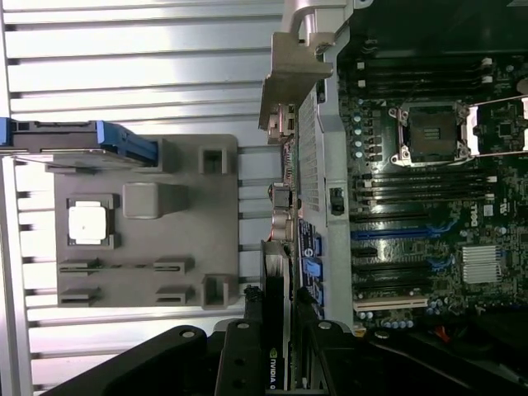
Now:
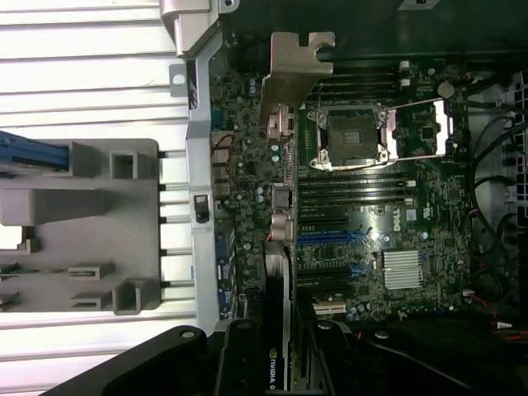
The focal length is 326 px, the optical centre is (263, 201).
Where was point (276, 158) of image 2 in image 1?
[360, 154]
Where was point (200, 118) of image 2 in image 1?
[329, 112]
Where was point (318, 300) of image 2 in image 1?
[398, 294]
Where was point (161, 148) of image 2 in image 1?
[239, 144]
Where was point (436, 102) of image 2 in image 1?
[522, 99]
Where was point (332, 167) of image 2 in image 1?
[413, 163]
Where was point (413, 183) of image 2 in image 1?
[495, 179]
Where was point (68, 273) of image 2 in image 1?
[152, 268]
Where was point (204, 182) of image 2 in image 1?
[342, 175]
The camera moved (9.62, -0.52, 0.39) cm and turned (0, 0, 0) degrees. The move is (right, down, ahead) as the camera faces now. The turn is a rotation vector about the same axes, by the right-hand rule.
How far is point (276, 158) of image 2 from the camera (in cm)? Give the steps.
In image 1: (360, 154)
Lens distortion: small
Corrected for the turn = (360, 154) rotated by (0, 0, 0) degrees = (360, 154)
Shift in x = 360 - 276 = 84 px
Pixels from centre = 360 - 263 = 97 px
Depth = (focal length * move right - pixels from centre * move ahead) / shift = (326 * 9.62 - 97 * 0.39) / 84 = (3136.12 - 37.83) / 84 = 3098.29 / 84 = 36.9 cm
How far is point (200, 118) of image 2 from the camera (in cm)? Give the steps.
In image 1: (329, 112)
Lens distortion: small
Corrected for the turn = (329, 112) rotated by (0, 0, 0) degrees = (329, 112)
Shift in x = 329 - 200 = 129 px
Pixels from centre = 329 - 263 = 66 px
Depth = (focal length * move right - pixels from centre * move ahead) / shift = (326 * 9.62 - 66 * 0.39) / 129 = (3136.12 - 25.74) / 129 = 3110.38 / 129 = 24.1 cm
